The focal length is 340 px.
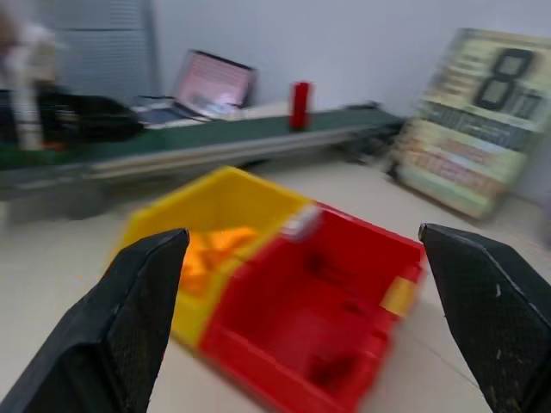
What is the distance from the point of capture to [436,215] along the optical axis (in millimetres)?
507

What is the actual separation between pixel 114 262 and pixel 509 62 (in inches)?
23.28

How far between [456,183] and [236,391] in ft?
1.388

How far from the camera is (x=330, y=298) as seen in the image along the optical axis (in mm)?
338

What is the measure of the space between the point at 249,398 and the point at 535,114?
493mm

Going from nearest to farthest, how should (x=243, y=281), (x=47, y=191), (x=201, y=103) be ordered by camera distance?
(x=243, y=281) → (x=47, y=191) → (x=201, y=103)

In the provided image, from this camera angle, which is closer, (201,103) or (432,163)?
(432,163)

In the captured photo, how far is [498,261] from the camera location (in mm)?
70

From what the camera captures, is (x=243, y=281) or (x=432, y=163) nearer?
(x=243, y=281)

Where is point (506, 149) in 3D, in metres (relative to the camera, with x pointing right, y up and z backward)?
(0.324, 0.078, -0.460)

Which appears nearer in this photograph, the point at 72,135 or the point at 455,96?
the point at 72,135

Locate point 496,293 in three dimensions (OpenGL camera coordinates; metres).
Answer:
(0.046, -0.018, -0.068)

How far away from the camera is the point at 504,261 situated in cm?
7.1

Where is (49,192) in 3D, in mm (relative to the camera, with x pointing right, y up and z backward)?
(-258, 16, -392)

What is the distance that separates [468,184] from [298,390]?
410 millimetres

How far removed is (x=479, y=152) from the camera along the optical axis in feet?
1.580

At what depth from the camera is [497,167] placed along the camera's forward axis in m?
0.464

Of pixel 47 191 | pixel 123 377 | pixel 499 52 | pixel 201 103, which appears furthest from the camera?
pixel 201 103

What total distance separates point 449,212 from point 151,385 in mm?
534

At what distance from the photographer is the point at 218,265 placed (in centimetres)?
34.2

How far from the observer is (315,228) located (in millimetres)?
342

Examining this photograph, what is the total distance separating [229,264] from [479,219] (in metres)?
0.388

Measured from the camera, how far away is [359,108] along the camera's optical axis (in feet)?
2.280
